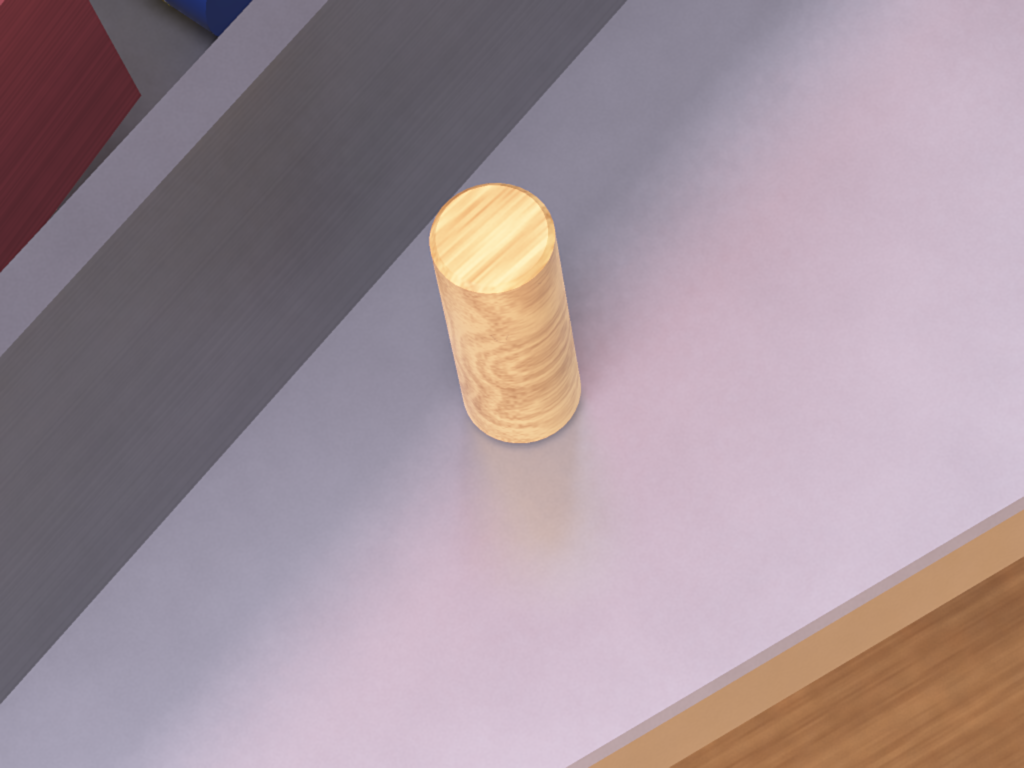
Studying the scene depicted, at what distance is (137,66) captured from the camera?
112.6 centimetres

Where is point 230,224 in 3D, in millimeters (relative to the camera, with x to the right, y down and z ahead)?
(-62, -35, 1013)

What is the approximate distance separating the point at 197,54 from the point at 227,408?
10.6 centimetres

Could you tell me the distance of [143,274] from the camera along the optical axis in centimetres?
99.2

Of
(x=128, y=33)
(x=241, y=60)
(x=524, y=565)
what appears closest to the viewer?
(x=241, y=60)

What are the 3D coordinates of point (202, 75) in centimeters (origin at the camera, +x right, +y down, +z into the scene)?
(-6.7, -6.7, 98.5)

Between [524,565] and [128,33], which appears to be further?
[128,33]

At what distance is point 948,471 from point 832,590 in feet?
0.132

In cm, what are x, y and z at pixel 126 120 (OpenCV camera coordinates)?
(-9.4, -6.5, 112.0)

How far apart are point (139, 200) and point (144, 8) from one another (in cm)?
17.1

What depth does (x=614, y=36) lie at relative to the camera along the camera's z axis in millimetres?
1121

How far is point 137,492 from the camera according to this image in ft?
3.448

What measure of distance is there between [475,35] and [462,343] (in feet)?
0.255

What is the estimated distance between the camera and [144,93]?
1.123m

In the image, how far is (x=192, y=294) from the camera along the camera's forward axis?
1.017m

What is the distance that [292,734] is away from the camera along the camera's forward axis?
1.044m

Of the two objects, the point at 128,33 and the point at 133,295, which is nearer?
the point at 133,295

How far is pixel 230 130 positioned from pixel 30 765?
161mm

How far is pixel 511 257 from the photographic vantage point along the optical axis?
3.305ft

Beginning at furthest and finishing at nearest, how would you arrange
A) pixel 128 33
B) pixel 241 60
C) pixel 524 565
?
1. pixel 128 33
2. pixel 524 565
3. pixel 241 60

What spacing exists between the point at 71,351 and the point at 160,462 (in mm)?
74

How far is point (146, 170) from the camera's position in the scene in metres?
0.976
